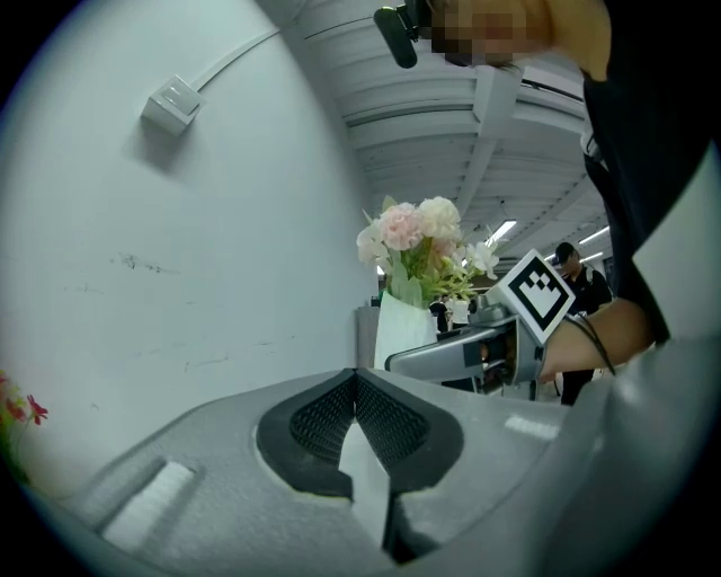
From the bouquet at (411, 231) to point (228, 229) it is 35.4 centimeters.
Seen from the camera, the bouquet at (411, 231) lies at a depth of 13.4 centimeters.
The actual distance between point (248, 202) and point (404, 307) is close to 41.1 centimeters.
